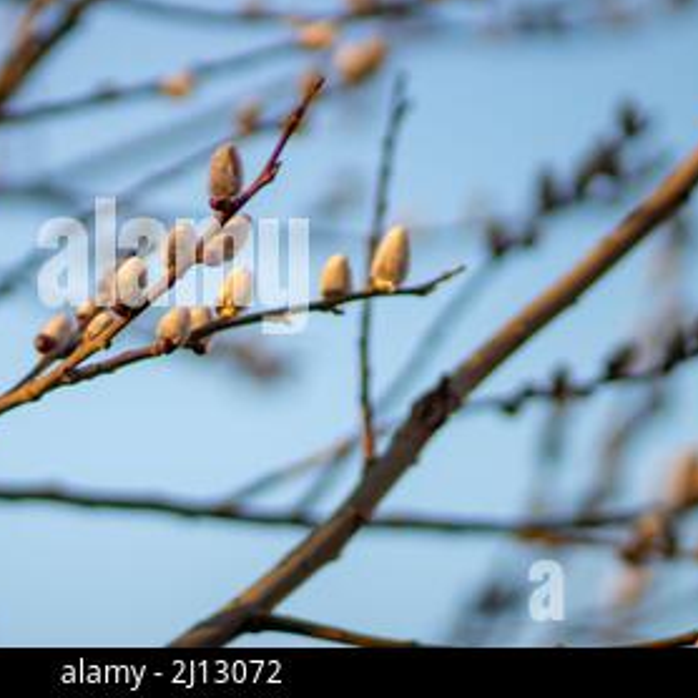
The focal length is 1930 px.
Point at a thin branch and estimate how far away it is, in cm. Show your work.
Pixel: (372, 247)
Edge pixels: (362, 463), (397, 76)
Apparent span = √((397 − 362)² + (463 − 76)²) = 389 px
Real span ≈ 9.8 cm
Depth = focal length × real span / apparent span = 1930 × 9.8 / 389 = 48.6 cm
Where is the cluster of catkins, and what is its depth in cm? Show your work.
Pixel: (177, 264)
Edge pixels: (43, 355), (247, 217)
Apparent span = √((247 − 43)² + (355 − 217)²) = 246 px
Real span ≈ 4.9 cm
Depth = focal length × real span / apparent span = 1930 × 4.9 / 246 = 38.4 cm
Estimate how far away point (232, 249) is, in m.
0.389
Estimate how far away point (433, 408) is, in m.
0.483
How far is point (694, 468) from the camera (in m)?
0.605
